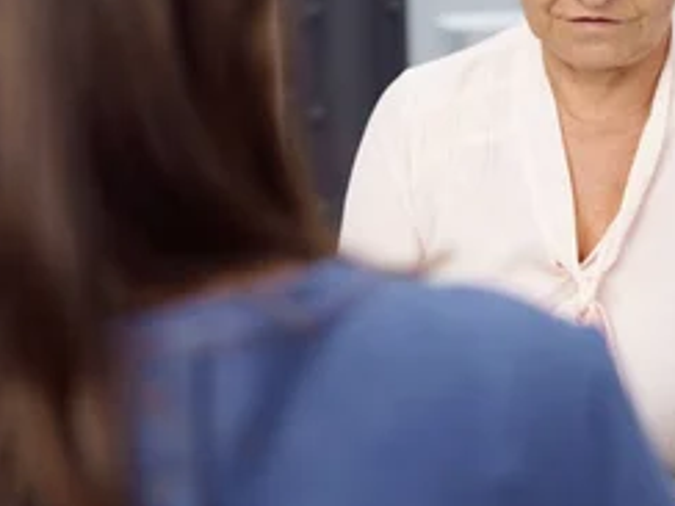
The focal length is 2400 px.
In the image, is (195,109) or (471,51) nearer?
(195,109)

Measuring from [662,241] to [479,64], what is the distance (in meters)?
0.28

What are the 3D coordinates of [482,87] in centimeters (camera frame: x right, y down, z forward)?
(14, -16, 230)

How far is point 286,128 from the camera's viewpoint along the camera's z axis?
0.97 m

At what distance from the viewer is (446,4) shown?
8.42m

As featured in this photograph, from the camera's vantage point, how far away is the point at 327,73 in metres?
3.80

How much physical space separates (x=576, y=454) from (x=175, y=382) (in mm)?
168

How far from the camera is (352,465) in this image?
3.02 ft

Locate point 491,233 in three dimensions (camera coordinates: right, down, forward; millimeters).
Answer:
(142, -18, 2227)

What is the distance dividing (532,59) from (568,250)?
0.22m

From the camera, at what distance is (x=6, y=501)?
87 cm

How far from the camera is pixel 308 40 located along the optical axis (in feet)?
12.5

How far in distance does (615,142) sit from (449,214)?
0.55ft

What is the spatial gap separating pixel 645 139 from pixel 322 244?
126 centimetres

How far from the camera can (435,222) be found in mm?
2268

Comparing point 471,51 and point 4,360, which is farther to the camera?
point 471,51

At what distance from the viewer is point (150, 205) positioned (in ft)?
2.97

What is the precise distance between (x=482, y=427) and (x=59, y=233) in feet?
0.61

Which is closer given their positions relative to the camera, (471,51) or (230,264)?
(230,264)

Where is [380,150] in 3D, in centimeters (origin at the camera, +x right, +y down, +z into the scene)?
(4, -10, 229)

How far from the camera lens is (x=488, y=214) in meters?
2.23
